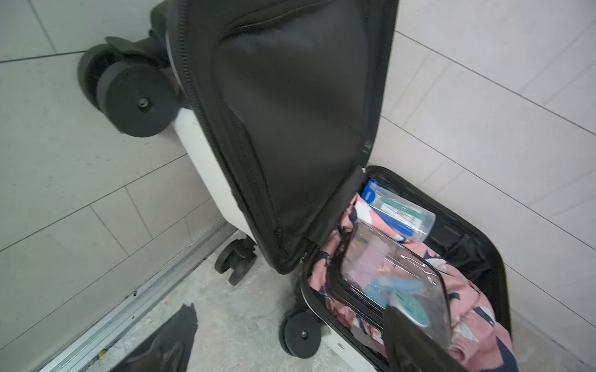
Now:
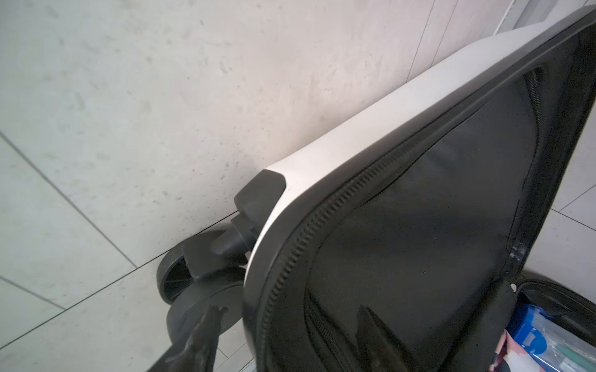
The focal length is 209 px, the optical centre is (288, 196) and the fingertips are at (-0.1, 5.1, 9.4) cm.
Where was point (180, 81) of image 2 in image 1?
out of view
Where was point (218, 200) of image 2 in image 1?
[133, 18]
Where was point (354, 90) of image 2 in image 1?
out of view
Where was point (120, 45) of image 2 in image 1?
out of view
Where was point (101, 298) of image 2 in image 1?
[18, 70]
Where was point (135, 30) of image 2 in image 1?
out of view
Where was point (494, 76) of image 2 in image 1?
out of view
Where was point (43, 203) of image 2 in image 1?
out of view
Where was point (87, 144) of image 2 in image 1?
out of view
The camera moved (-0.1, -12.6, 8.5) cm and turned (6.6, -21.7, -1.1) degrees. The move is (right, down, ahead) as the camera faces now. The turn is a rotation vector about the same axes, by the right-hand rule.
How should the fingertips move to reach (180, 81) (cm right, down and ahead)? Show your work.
Same point in image 1: out of view, so can't triangulate
Depth ≈ 10.3 cm
Right of the camera ≈ -5.3 cm
Down from the camera ≈ -5.3 cm
Offset = (right, down, depth) - fingertips = (-5.3, -5.3, 10.3) - (-0.1, 5.1, 9.4) = (-5.2, -10.4, 0.9) cm
Would the fingertips close on that exact spot? no
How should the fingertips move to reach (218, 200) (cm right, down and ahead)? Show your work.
Same point in image 1: (133, 18)
Lens distortion: small, but non-square pixels can throw off triangulation
Depth ≈ 14.8 cm
Right of the camera = (x - centre x) × depth / focal length = (218 - 288) × 14.8 / 209 = -5.0 cm
Down from the camera = (y - centre y) × depth / focal length = (200 - 196) × 14.8 / 209 = 0.3 cm
Offset = (right, down, depth) - fingertips = (-5.0, 0.3, 14.8) - (-0.1, 5.1, 9.4) = (-4.9, -4.8, 5.4) cm
Would the fingertips close on that exact spot? no
